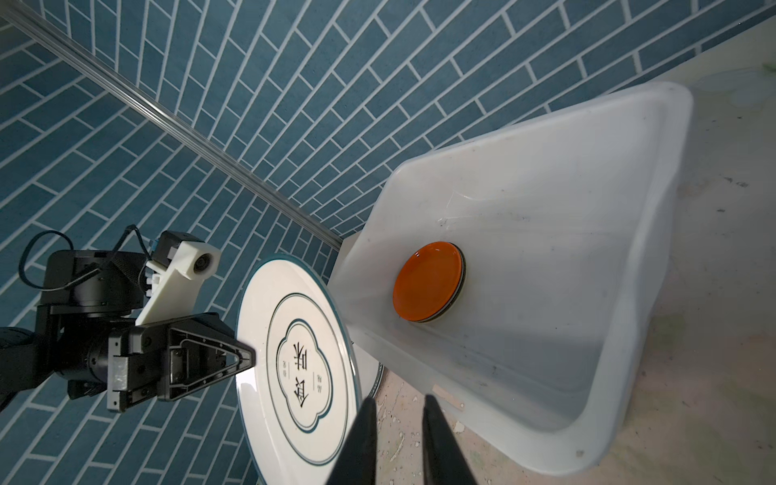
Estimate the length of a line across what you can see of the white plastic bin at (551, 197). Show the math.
True size ~ 40.5 cm
Edges: (372, 210), (657, 292)
Size in pixels = sqrt((657 - 372)**2 + (292 - 210)**2) = 297 px
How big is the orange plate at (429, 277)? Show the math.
True size ~ 15.1 cm
Edges: (400, 316), (456, 247)
Size in pixels = sqrt((456 - 400)**2 + (316 - 247)**2) = 89 px
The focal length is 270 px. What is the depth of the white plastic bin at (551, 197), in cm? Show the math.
Depth = focal length * true size / size in pixels = 270 * 40.5 / 297 = 36.8 cm
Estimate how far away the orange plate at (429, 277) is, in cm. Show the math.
Depth = focal length * true size / size in pixels = 270 * 15.1 / 89 = 45.8 cm
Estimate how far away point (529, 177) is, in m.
0.404
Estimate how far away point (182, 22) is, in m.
0.509
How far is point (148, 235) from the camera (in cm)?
62.0
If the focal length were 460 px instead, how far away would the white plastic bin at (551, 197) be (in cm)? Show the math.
Depth = focal length * true size / size in pixels = 460 * 40.5 / 297 = 62.7 cm
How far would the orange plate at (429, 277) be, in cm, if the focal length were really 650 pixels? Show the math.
Depth = focal length * true size / size in pixels = 650 * 15.1 / 89 = 110.3 cm
